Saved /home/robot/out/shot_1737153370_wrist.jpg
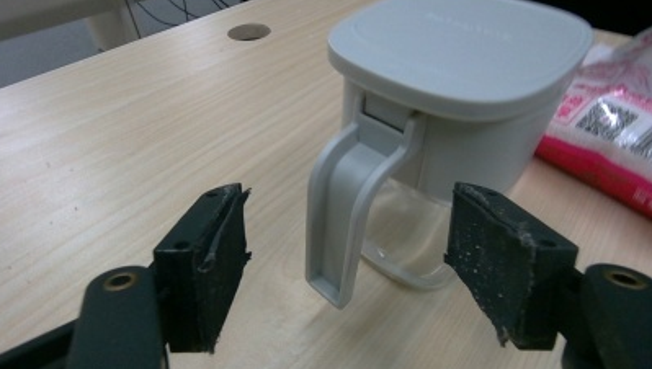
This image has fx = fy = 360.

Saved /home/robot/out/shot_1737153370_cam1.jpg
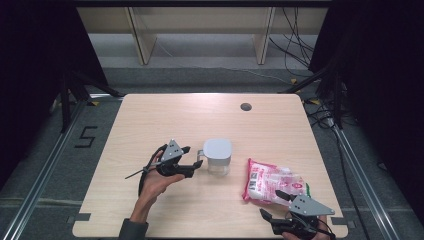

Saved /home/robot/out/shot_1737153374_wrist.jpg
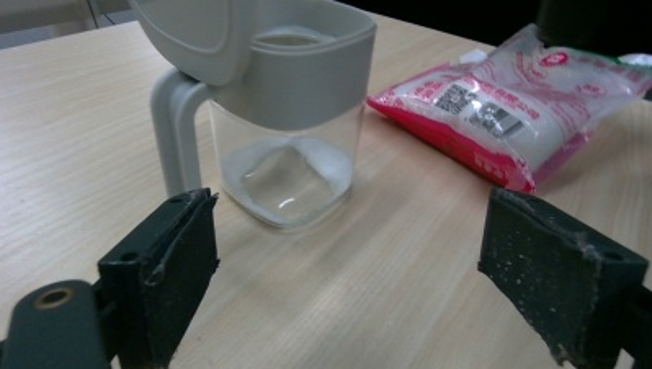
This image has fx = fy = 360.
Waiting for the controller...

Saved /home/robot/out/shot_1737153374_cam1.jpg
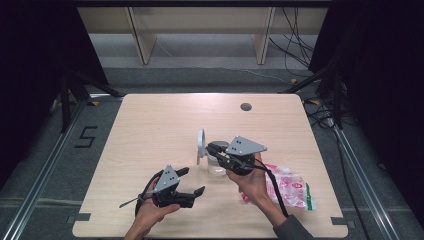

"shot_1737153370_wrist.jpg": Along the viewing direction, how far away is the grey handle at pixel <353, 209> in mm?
112mm
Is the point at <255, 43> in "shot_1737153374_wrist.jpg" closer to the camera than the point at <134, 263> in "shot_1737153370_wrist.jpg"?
yes
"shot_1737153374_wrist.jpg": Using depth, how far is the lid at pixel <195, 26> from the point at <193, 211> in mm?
71mm
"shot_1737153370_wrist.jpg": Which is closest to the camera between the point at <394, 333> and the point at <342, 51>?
the point at <342, 51>
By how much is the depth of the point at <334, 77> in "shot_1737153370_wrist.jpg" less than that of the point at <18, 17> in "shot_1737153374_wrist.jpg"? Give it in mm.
936mm
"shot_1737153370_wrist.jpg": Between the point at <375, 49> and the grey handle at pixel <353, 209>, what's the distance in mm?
51mm
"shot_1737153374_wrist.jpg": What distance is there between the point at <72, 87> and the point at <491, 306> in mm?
370mm
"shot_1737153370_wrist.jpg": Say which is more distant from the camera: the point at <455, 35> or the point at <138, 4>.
the point at <138, 4>
